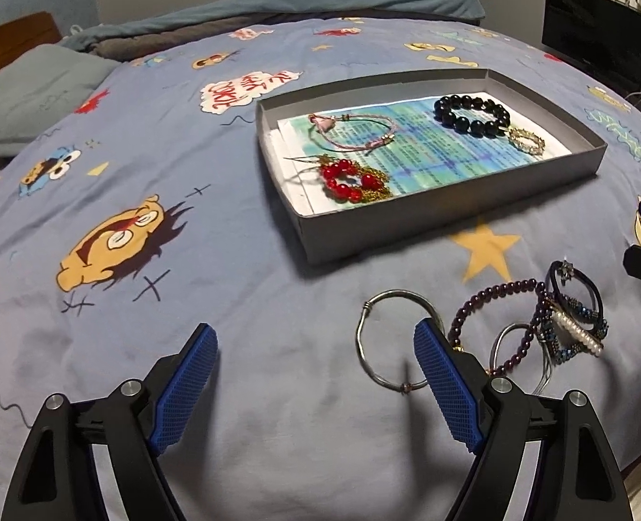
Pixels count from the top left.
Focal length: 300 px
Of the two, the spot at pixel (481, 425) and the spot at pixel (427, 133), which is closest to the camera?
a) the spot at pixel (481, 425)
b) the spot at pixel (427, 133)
a)
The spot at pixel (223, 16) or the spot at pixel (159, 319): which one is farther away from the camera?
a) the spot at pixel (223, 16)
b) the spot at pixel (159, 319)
a)
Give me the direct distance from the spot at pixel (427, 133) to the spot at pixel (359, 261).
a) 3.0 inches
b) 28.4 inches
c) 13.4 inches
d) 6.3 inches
d)
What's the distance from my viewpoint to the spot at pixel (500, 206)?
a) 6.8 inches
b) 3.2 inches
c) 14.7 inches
a)
